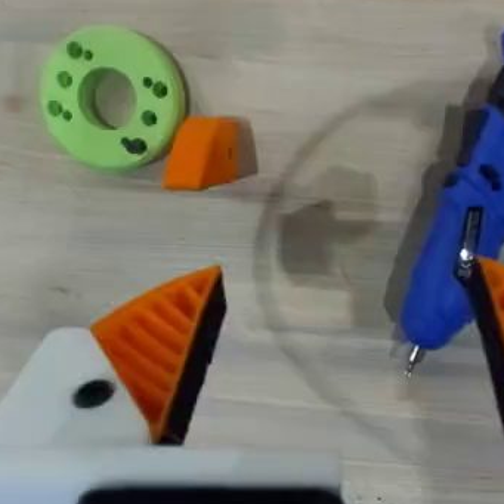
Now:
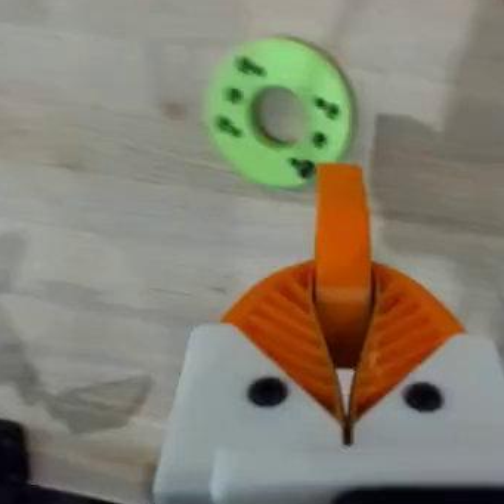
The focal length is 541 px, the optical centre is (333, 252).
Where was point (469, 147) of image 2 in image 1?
[297, 123]
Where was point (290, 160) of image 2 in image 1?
[121, 139]
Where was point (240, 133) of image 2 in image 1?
[71, 117]
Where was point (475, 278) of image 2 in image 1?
[320, 255]
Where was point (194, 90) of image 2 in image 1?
[29, 82]
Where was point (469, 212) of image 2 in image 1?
[305, 187]
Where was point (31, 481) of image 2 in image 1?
out of view
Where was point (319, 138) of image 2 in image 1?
[150, 116]
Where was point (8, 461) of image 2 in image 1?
out of view
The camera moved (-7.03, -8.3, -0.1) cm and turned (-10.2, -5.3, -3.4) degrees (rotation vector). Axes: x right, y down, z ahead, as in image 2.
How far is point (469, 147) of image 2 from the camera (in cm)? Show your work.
Match in image 1: (297, 123)
Lens distortion: small
With the camera's turn undone = (297, 123) rotated by (10.2, 5.3, 3.4) degrees = (358, 15)
Shift in y = 15 − 147 = -132 px
Pixels from centre = 15 − 252 = -237 px
Depth = (focal length × move down − pixels from centre × move ahead) ÷ shift = (541 × (-8.3) − (-237) × (-0.1)) ÷ (-132) = (-4490.3 − 23.7) ÷ (-132) = -4514 ÷ (-132) = 34.2 cm
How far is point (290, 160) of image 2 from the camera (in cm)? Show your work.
Match in image 1: (121, 139)
Lens distortion: small
With the camera's turn undone = (121, 139) rotated by (10.2, 5.3, 3.4) degrees = (177, 27)
Shift in y = 27 − 160 = -133 px
Pixels from centre = 27 − 252 = -225 px
Depth = (focal length × move down − pixels from centre × move ahead) ÷ shift = (541 × (-8.3) − (-225) × (-0.1)) ÷ (-133) = (-4490.3 − 22.5) ÷ (-133) = -4512.8 ÷ (-133) = 33.9 cm
